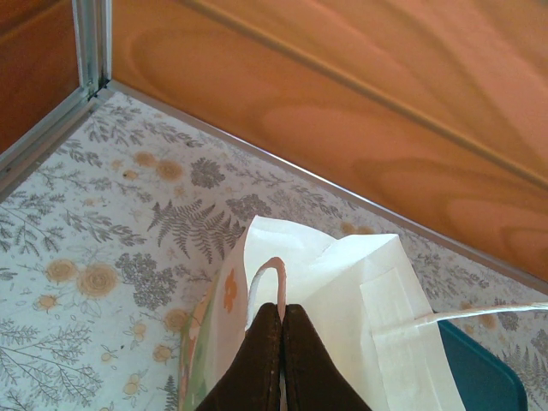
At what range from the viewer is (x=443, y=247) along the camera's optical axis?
0.660 m

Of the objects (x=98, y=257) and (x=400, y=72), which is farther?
(x=400, y=72)

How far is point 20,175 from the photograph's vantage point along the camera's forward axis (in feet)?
1.418

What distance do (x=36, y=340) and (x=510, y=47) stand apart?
66.1 centimetres

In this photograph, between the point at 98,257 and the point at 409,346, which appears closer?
the point at 409,346

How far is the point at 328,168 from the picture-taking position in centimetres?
64.8

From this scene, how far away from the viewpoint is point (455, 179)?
0.603 metres

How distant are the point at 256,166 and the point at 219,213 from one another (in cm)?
12.7

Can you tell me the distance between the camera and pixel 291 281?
25.2 centimetres

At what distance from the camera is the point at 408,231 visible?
2.124 ft

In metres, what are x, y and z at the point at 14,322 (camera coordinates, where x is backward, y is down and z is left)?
(-0.342, 0.122, 0.270)

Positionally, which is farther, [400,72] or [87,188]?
[400,72]

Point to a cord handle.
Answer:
(265, 267)

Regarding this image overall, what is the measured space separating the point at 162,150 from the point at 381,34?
0.367 meters

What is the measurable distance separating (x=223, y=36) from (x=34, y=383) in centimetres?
49.4

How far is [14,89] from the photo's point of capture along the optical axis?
1.455ft

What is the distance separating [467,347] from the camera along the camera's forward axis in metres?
0.535

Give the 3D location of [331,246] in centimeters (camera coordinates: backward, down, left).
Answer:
(-22.8, 2.8, -3.9)
